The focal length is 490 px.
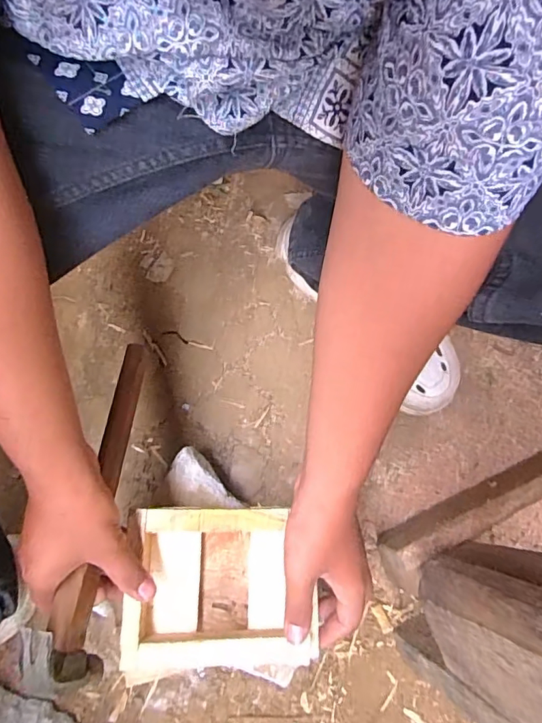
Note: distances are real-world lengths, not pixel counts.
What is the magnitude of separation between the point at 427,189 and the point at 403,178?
0.49 inches

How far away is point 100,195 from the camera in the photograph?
0.334m

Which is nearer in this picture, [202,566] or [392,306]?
[392,306]

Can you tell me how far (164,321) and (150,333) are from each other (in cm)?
2.3

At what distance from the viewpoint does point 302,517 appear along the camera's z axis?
37.6 centimetres

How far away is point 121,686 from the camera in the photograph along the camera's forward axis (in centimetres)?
51.9

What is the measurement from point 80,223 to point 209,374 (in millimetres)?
283

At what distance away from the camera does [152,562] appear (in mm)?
432

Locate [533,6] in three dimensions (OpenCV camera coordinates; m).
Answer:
(0.087, -0.117, 0.162)

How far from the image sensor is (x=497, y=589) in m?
0.292

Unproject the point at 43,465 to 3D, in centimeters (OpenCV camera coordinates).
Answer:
(-15.4, 7.1, 33.1)

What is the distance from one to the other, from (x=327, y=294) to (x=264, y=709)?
46.7cm

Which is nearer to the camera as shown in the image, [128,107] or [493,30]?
[493,30]

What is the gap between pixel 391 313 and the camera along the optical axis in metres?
0.275

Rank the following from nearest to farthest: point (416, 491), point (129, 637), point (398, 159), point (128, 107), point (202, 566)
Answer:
point (398, 159) < point (128, 107) < point (129, 637) < point (202, 566) < point (416, 491)

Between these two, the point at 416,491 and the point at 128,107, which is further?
the point at 416,491

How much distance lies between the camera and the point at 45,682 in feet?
1.107

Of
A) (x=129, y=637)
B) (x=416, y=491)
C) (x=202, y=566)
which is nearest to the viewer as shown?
(x=129, y=637)

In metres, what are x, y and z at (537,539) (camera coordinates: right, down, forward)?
(0.317, 0.211, 0.580)

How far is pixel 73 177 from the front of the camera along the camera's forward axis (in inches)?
12.71

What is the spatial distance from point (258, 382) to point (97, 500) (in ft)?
0.906

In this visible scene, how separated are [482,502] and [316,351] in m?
0.268

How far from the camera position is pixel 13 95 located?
0.955 ft
